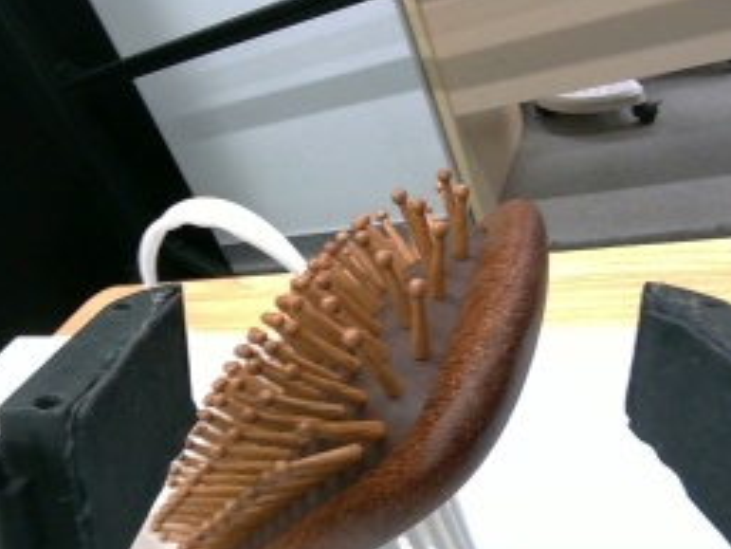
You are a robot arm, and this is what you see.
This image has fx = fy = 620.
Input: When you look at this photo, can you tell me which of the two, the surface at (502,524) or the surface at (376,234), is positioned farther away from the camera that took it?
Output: The surface at (502,524).
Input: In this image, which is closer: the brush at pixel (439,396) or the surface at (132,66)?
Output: The brush at pixel (439,396).
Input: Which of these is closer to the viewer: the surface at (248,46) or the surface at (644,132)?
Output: The surface at (248,46).
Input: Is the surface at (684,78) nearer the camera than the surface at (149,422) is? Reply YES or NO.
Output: NO.
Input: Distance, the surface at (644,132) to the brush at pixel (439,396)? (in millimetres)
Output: Roughly 1792 mm.
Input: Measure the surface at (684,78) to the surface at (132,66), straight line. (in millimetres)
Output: Roughly 1533 mm.
